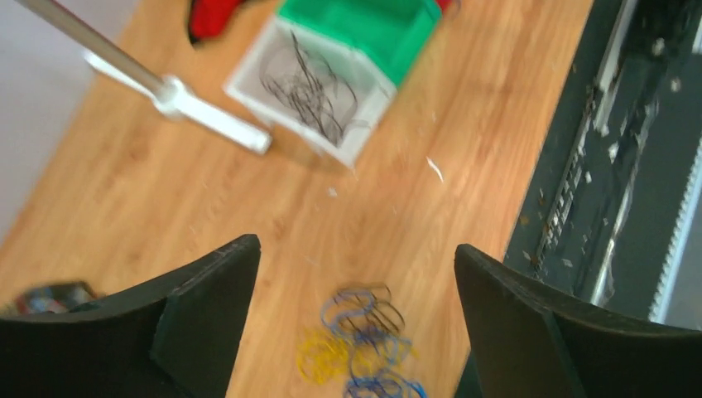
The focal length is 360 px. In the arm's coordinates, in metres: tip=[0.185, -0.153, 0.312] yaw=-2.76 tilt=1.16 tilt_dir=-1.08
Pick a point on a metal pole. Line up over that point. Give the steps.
Metal pole: at (79, 31)
Going straight down, the gripper lands at: (413, 284)
Error right in the image ≈ -0.343 m
Error up in the image ≈ 0.255 m
Image right, in the arm's axes = (cos(yaw), sin(yaw)) = (cos(-2.76), sin(-2.76)) = (-0.928, -0.372)
Image up, in the arm's axes = (-sin(yaw), cos(yaw)) = (0.372, -0.928)
Move = error right × image right + error up × image up = -0.343 × (-0.928, -0.372) + 0.255 × (0.372, -0.928) = (0.413, -0.109) m
Target = tip + move = (0.185, -0.153) + (0.413, -0.109) = (0.598, -0.262) m
Distance to move = √(0.413² + (-0.109)²) = 0.427 m
Lined up already (within 0.02 m)? 0.427 ≥ 0.02, so no
